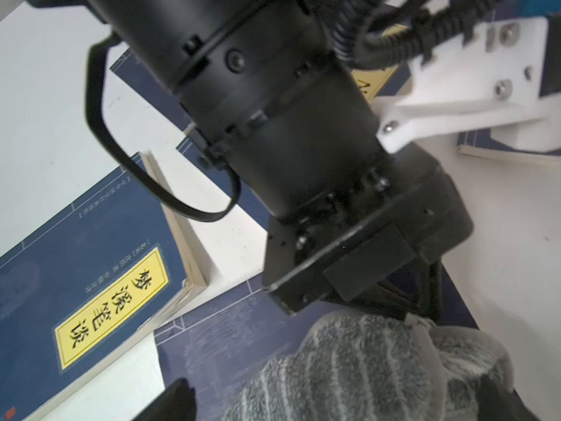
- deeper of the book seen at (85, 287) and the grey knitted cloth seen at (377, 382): The book
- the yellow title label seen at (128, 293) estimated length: 3.8 in
